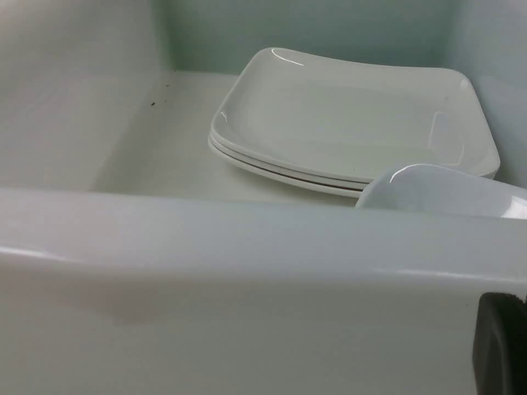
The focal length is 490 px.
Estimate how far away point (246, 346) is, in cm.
14.2
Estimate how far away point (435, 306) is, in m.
0.132
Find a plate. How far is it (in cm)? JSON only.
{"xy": [333, 118], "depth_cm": 44.6}
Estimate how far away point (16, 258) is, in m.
0.124
